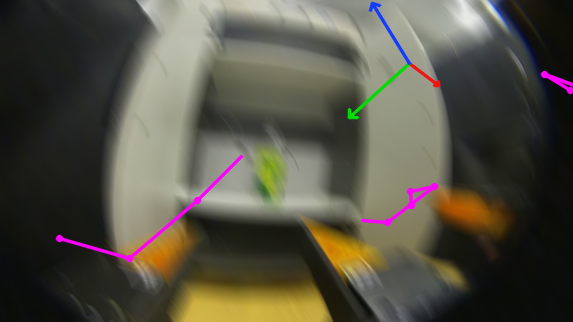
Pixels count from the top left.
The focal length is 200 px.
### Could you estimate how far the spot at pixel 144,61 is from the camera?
5.5 inches

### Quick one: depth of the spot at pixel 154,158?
8.6 inches

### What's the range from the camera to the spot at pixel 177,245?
4.2 inches

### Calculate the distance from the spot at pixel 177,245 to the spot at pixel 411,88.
18.3 inches

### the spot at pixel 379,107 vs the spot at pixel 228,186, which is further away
the spot at pixel 228,186

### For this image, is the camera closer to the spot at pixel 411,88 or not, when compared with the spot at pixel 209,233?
yes

